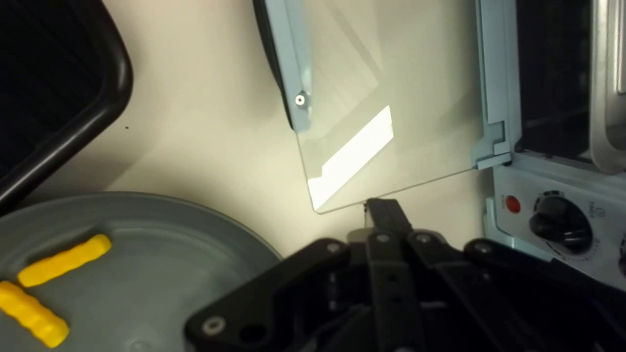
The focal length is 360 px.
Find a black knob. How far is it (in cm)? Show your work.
Location: (561, 224)
Endpoints: (536, 209), (592, 236)
Size in pixels = √((592 − 536)² + (236 − 209)²) = 62 px
Physical size ≈ 3.6 cm
Distance from the camera = focal length × physical size ÷ size in pixels = 360 × 3.6 ÷ 62 = 20.9 cm
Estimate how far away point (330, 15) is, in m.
0.25
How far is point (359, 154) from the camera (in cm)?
27.7
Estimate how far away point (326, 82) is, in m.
0.26
